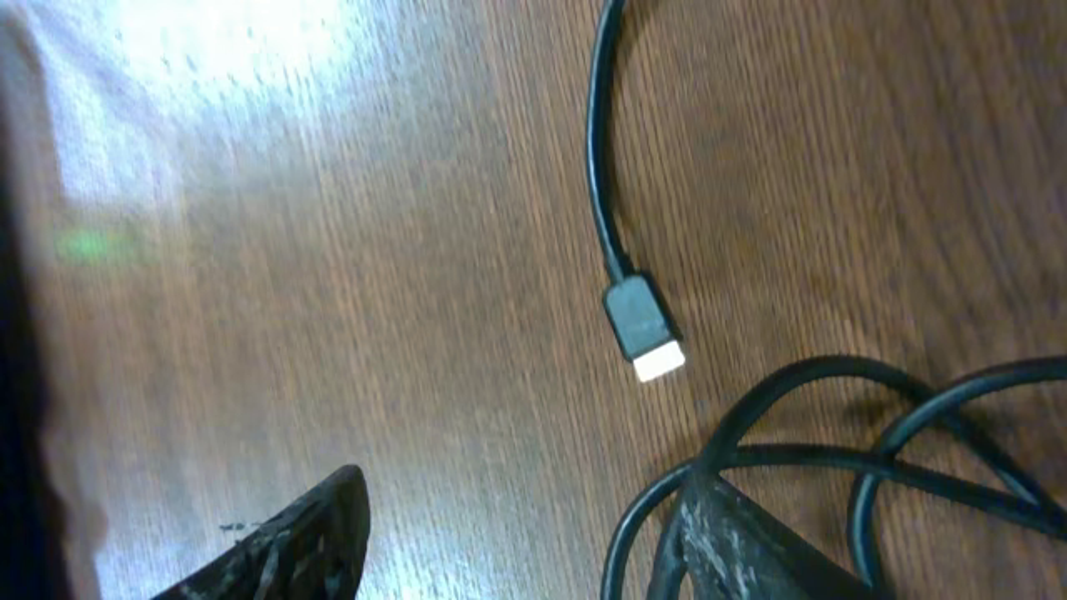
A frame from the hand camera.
Query: Tell me the width of the small plug at pixel (642, 325) in the real world. Use a full sentence.
Result: The width of the small plug at pixel (642, 325) is 1.4 cm.
Query: What's your best estimate of how long the small plug at pixel (642, 325) is? Use a full sentence.
Result: The span of the small plug at pixel (642, 325) along its longest direction is 2.6 cm.
Query: i need the depth for the small plug at pixel (642, 325)
Use a full sentence.
Result: Along the camera's viewing axis, the small plug at pixel (642, 325) is 14.0 cm out.
